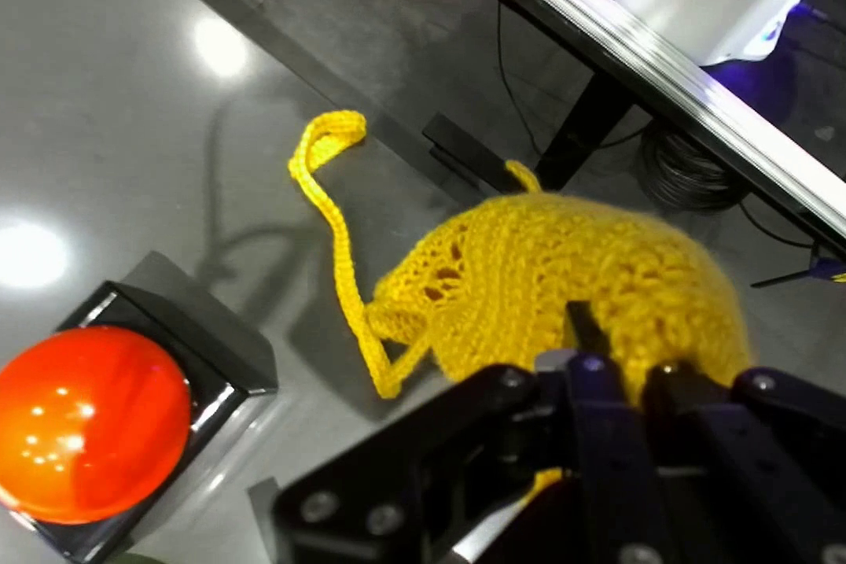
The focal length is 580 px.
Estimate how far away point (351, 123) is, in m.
0.397
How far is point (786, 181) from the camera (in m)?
0.511
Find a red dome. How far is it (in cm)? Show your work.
Location: (92, 390)
Opposite edges: (91, 327), (91, 521)
Size in pixels = 521 - 327 = 194 px
Actual size ≈ 8.6 cm
Depth = focal length * actual size / size in pixels = 580 * 8.6 / 194 = 25.7 cm
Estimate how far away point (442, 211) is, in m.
0.398
